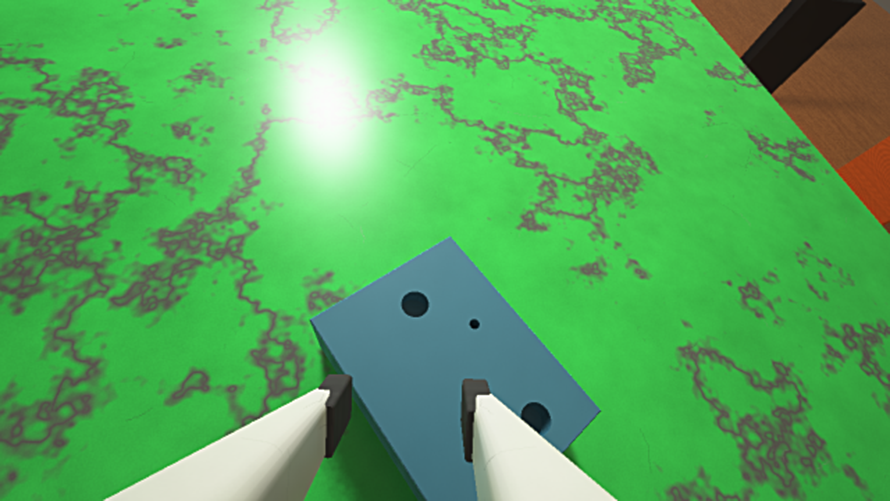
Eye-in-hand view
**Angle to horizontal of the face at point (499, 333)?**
about 0°

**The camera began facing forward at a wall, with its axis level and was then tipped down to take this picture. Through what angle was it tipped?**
about 58°

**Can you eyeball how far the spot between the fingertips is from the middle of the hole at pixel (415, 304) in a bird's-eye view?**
about 4.8 cm

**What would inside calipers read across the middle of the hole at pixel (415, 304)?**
about 1.4 cm

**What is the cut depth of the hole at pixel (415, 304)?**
about 1.1 cm

